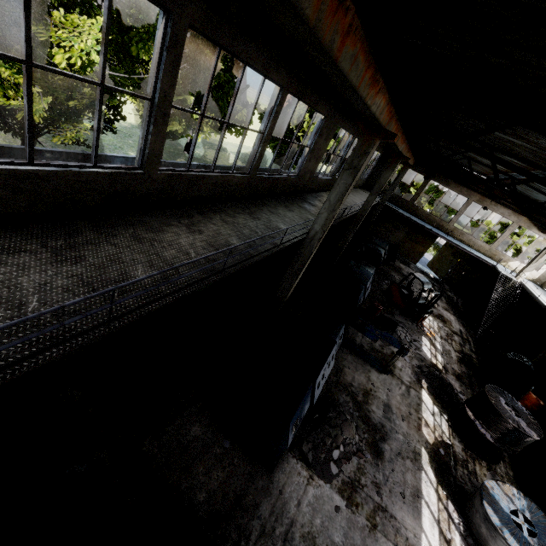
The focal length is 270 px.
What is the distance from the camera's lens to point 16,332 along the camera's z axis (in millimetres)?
2979

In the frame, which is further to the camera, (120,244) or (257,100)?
(257,100)

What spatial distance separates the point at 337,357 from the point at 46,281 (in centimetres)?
1020

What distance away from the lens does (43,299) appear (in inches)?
135

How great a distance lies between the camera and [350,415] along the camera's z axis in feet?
29.8

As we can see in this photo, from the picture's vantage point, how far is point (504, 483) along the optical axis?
828 cm

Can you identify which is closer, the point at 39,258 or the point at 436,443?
the point at 39,258

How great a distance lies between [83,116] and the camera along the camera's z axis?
32.1ft

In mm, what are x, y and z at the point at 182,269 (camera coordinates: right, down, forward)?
(-1686, -71, 5066)

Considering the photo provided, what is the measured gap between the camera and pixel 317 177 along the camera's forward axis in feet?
48.6

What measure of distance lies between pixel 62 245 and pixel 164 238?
1731 millimetres

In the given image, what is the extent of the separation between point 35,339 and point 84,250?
6.03 ft

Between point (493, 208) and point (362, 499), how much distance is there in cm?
2684

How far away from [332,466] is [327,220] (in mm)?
7091

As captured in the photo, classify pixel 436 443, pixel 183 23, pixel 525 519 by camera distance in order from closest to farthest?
pixel 183 23, pixel 525 519, pixel 436 443

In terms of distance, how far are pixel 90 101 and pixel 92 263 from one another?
833 cm

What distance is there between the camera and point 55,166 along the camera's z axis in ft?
14.0

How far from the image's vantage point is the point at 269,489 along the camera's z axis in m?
6.46

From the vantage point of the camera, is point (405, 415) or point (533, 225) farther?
point (533, 225)

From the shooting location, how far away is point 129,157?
1041cm

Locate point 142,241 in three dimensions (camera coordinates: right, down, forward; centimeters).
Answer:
(-252, -61, 525)

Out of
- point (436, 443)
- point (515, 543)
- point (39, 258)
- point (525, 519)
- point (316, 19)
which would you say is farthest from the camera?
point (436, 443)

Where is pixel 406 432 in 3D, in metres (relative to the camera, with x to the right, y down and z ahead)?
(4.71, 5.64, 9.62)
